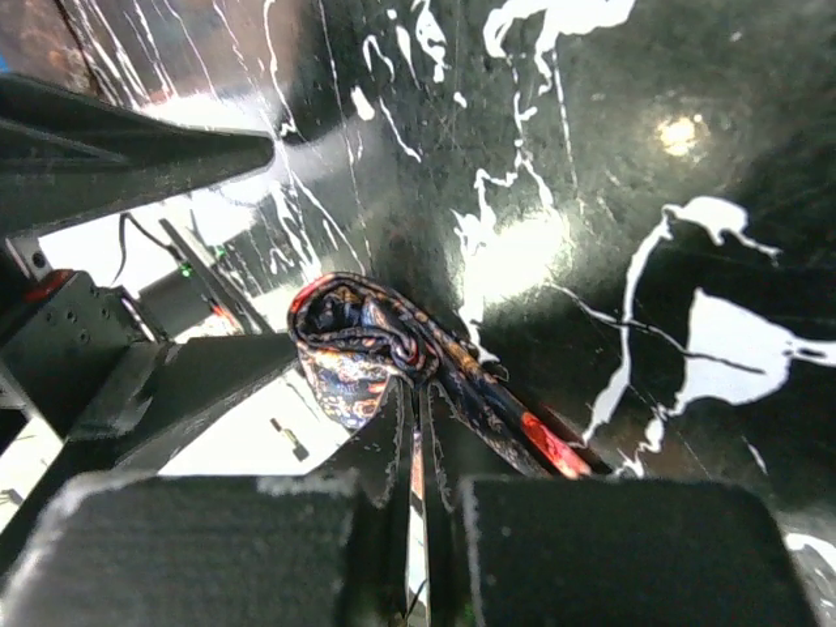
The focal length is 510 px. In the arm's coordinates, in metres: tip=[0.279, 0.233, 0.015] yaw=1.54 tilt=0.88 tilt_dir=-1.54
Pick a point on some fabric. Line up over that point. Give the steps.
Fabric: at (358, 333)
Spot straight below the gripper: (441, 367)
Gap right in the picture ≈ -0.015 m
Gap up in the picture ≈ 0.016 m
Picture right, in the arm's axes = (cos(yaw), sin(yaw)) = (cos(1.54), sin(1.54)) = (0.031, 1.000)
Picture up, in the arm's axes = (-sin(yaw), cos(yaw)) = (-1.000, 0.031)
Move = gap right × picture right + gap up × picture up = -0.015 × (0.031, 1.000) + 0.016 × (-1.000, 0.031) = (-0.016, -0.015) m
New position = tip + move = (0.279, 0.233) + (-0.016, -0.015) = (0.263, 0.218) m
Distance to move = √((-0.016)² + (-0.015)²) = 0.022 m
Already lined up (within 0.02 m)? 0.022 ≥ 0.02, so no
